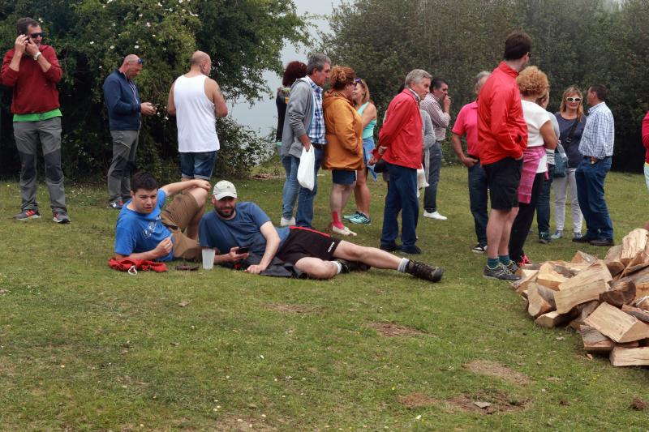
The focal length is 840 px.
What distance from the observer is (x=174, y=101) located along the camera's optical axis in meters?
10.1

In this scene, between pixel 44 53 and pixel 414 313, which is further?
pixel 44 53

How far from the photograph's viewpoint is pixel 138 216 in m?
7.68

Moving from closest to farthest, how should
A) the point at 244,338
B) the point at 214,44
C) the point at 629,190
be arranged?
1. the point at 244,338
2. the point at 214,44
3. the point at 629,190

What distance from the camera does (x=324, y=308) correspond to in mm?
6812

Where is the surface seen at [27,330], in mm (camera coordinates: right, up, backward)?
(-2005, -772, -5672)

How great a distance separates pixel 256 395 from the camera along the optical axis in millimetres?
4973

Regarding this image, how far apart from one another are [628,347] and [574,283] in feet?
2.81

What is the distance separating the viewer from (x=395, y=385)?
5281mm

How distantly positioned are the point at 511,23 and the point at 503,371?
89.3 feet

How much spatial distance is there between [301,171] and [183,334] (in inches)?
167

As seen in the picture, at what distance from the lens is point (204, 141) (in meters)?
9.91

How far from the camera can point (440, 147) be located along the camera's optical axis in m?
13.1

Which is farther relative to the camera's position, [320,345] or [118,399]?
[320,345]

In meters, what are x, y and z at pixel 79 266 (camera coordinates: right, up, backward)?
(-2.23, -0.46, -7.67)

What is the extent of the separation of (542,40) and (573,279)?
85.9ft

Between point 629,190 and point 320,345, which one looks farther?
point 629,190

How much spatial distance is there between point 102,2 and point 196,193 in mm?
7026

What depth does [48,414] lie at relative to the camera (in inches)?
177

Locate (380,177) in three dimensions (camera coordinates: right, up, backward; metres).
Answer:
(1.17, 0.80, -17.67)

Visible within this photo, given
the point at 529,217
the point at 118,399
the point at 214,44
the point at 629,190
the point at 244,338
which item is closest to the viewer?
the point at 118,399

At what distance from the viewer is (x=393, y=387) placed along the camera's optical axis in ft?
17.1

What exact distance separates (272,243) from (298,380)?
278cm
